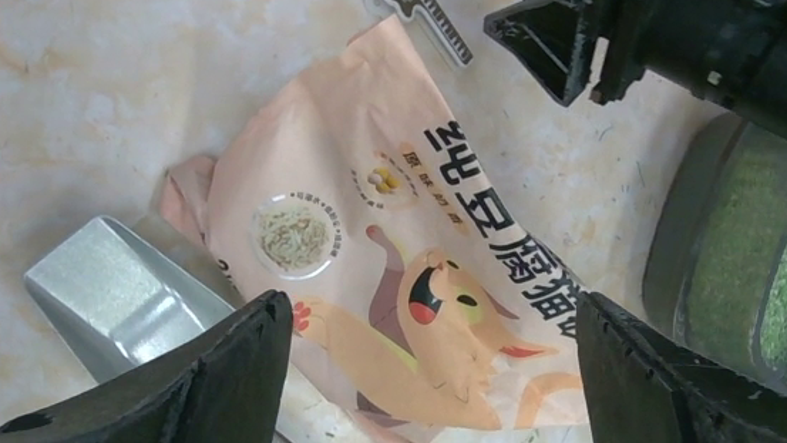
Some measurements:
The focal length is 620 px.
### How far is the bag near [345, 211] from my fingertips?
7.9 in.

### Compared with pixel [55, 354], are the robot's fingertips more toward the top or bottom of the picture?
Top.

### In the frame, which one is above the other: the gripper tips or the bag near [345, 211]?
The bag near [345, 211].

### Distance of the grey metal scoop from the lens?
14.0 in.

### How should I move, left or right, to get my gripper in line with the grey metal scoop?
Left.

